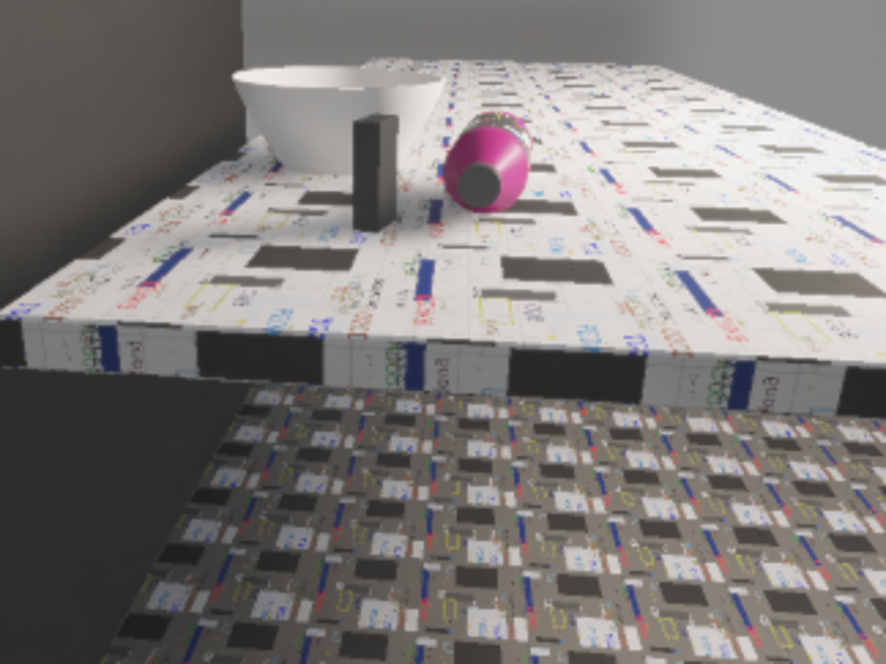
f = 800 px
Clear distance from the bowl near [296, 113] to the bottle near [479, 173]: 0.042m
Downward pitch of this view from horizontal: 23°
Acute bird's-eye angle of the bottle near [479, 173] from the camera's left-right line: 82°
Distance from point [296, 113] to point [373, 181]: 0.168m
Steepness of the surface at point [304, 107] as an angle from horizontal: 66°
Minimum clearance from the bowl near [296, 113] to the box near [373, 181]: 0.099m
